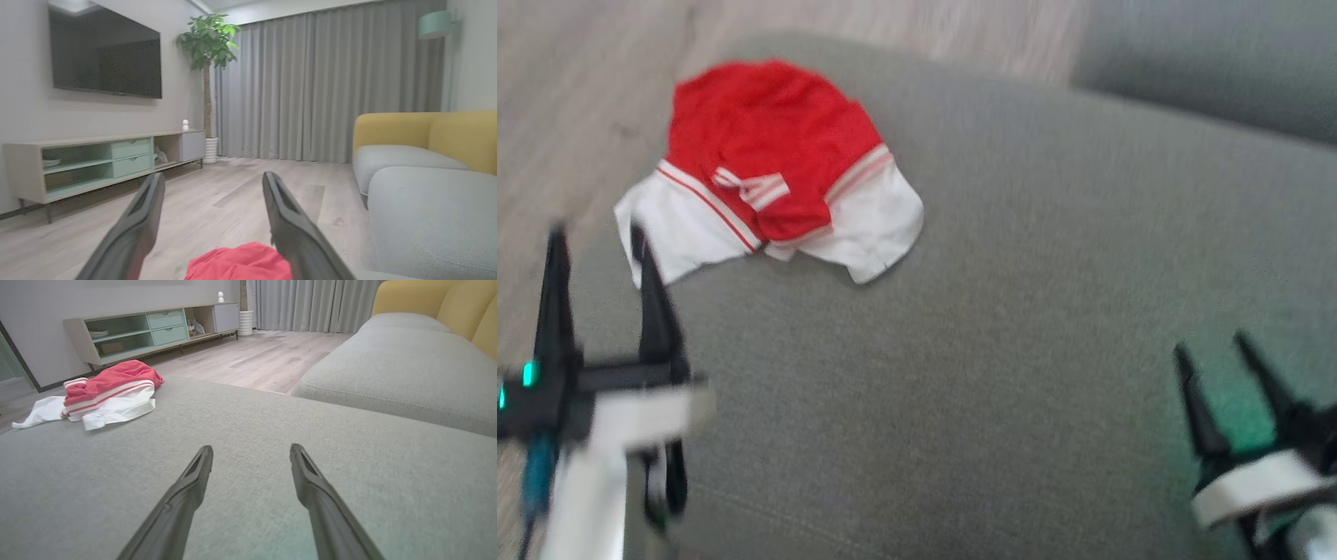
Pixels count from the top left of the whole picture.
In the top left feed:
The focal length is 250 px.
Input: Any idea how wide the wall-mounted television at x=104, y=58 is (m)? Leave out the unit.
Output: 0.73
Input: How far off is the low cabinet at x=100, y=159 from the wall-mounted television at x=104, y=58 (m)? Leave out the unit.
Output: 0.88
